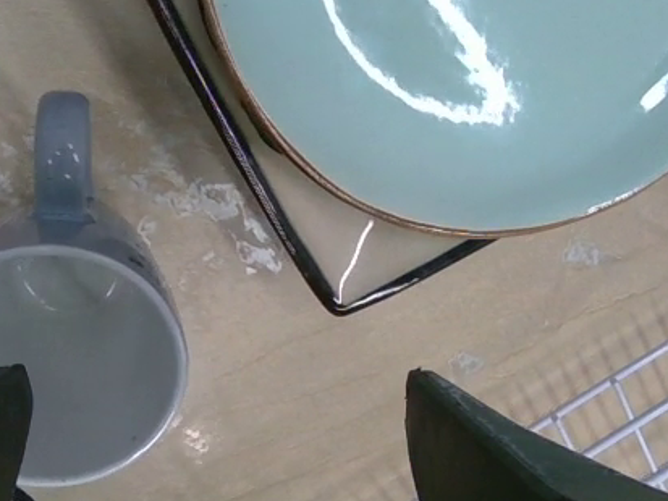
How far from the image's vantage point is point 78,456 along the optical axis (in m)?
0.18

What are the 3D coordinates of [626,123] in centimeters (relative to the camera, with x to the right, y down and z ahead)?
(9.5, -4.1, 24.1)

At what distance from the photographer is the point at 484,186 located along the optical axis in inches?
9.13

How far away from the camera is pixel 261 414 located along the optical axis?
294 mm

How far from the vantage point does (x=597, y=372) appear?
33.9 centimetres

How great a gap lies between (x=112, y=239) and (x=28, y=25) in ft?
0.30

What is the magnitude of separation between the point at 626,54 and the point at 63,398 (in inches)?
8.16

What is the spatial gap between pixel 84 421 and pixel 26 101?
10.9 centimetres

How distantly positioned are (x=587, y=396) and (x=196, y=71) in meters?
0.24

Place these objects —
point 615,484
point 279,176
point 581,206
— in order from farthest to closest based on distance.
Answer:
point 581,206 > point 279,176 > point 615,484

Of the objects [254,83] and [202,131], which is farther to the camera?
[202,131]

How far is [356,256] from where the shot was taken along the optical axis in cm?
23.9

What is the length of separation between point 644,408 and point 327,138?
240mm

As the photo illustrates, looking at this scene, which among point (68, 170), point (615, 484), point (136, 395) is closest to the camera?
point (615, 484)

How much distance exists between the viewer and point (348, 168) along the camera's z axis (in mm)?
211

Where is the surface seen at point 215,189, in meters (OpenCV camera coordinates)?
(-0.044, -0.022, 0.255)

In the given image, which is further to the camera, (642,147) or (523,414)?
(523,414)

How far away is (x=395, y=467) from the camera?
0.33 meters

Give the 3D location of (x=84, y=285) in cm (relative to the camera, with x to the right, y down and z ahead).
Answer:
(-8.8, 1.2, 23.8)

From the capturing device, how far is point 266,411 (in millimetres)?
294

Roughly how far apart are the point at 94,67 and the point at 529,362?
224mm

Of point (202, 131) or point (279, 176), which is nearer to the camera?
point (279, 176)

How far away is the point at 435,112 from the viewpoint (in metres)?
0.22
